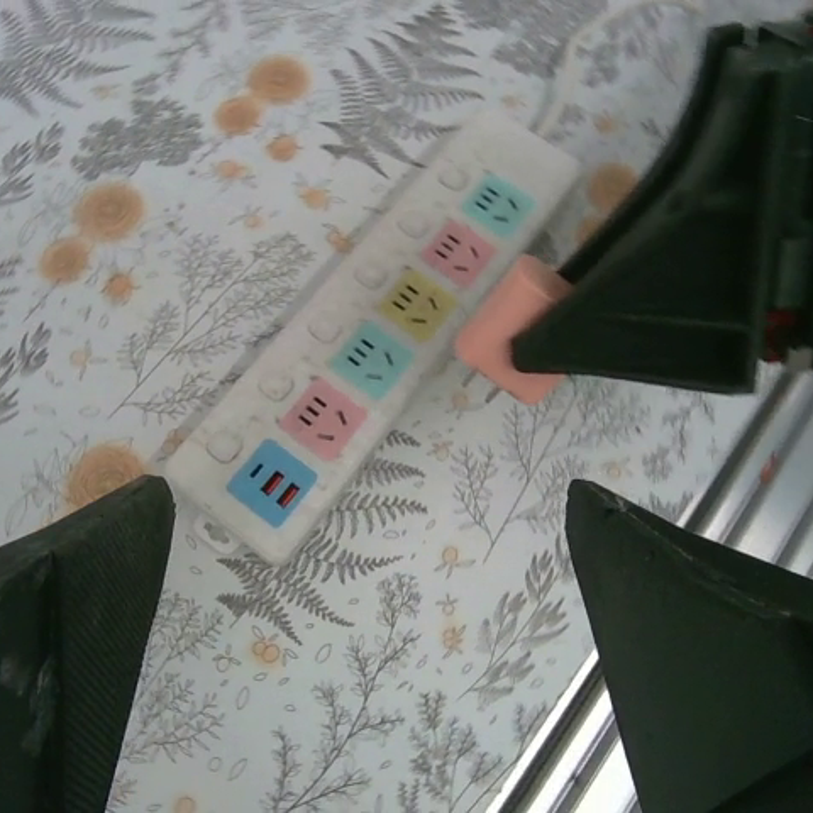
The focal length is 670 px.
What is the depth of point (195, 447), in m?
0.336
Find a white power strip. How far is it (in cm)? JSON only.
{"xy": [275, 453], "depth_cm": 33.9}
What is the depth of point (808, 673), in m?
0.065
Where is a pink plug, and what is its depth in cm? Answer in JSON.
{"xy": [530, 287], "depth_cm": 24.0}
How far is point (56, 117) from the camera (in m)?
0.429
